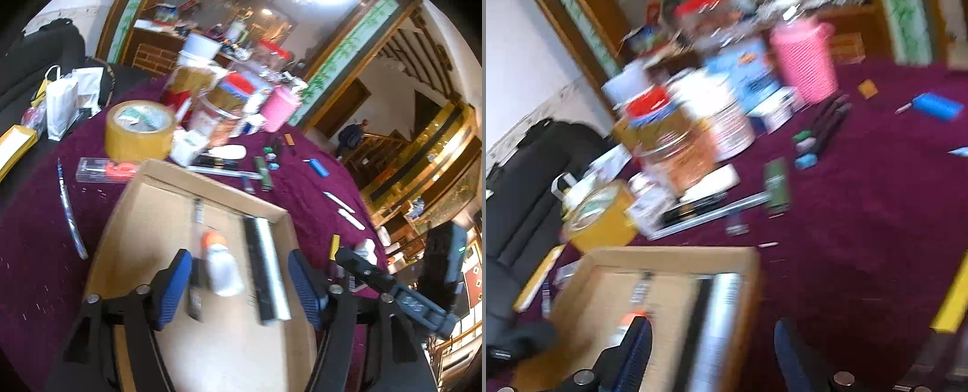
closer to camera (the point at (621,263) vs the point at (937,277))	The point at (937,277).
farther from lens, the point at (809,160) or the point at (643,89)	The point at (643,89).
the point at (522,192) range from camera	100.8 cm.
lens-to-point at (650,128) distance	30.7 cm.
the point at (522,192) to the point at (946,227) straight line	135.9 cm.
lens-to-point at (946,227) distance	19.5 cm.
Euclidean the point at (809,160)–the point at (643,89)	27.7 cm.
